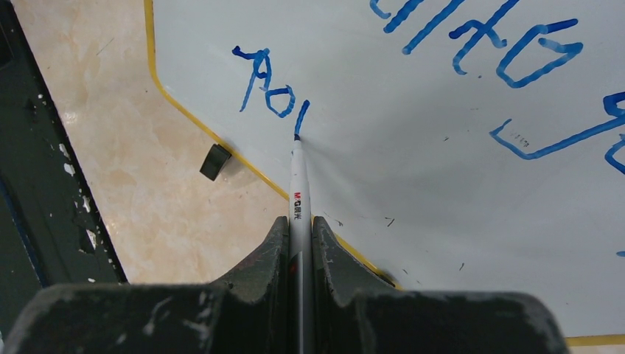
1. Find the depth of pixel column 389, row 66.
about 125 mm
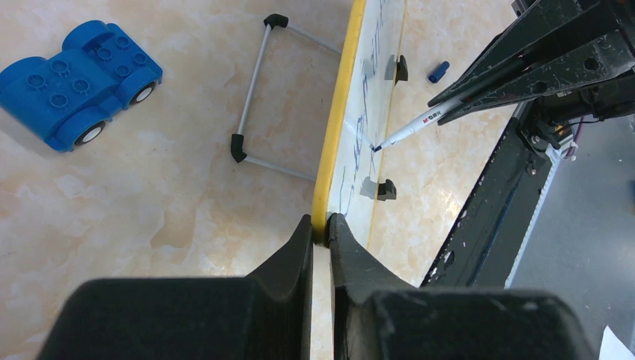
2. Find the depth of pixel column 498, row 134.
about 491 mm
